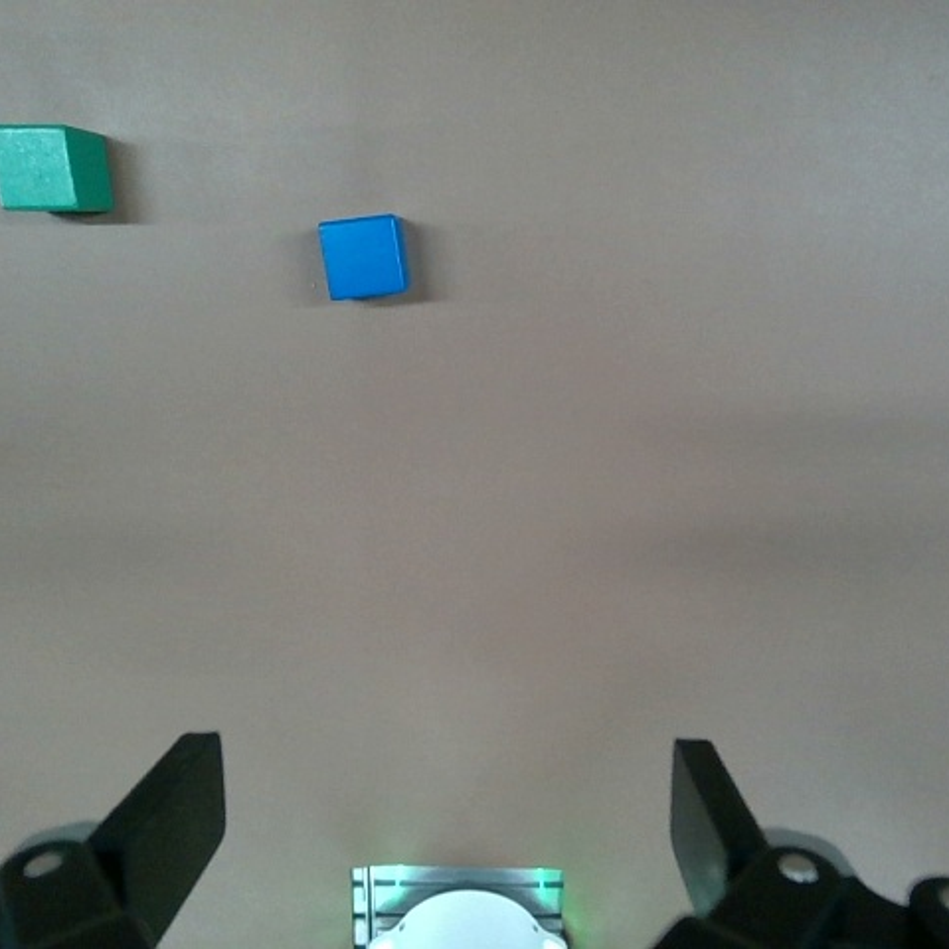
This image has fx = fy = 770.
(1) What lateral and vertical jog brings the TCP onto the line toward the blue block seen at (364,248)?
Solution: left: 7.5 cm / up: 16.6 cm
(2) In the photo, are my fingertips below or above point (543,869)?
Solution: above
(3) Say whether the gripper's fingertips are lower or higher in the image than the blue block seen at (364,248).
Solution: lower
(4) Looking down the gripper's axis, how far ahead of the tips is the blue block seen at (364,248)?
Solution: 33.8 cm
